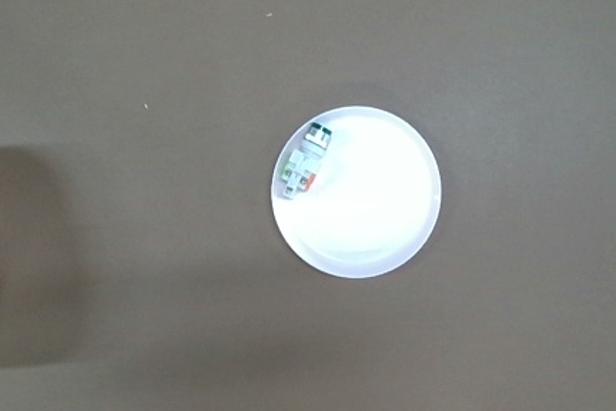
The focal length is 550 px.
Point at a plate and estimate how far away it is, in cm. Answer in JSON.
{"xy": [367, 214], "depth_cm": 61.7}
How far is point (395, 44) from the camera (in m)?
0.588
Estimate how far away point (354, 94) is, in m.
0.599
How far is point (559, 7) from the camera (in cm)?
57.5
